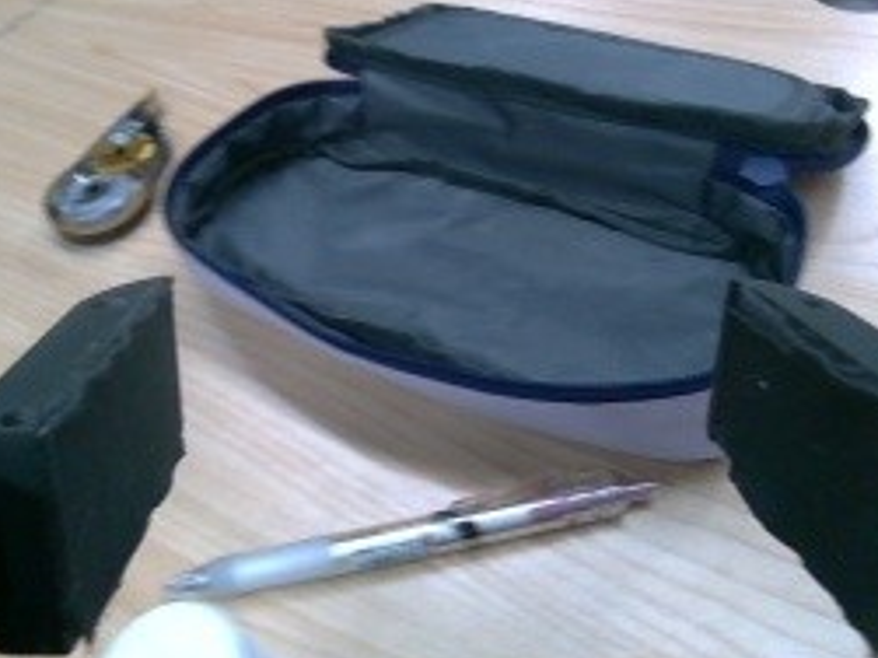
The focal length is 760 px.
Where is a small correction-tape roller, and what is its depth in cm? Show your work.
Position in the image: (110, 176)
Edges: (63, 235), (165, 133)
Size in pixels = √((165 − 63)² + (235 − 133)²) = 144 px
Physical size ≈ 7.2 cm
Distance from the camera = focal length × physical size / size in pixels = 760 × 7.2 / 144 = 38.0 cm
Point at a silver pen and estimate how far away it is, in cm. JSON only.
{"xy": [414, 537], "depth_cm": 22.6}
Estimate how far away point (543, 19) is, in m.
0.403
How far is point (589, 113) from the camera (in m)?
0.282
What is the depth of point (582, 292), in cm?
27.0
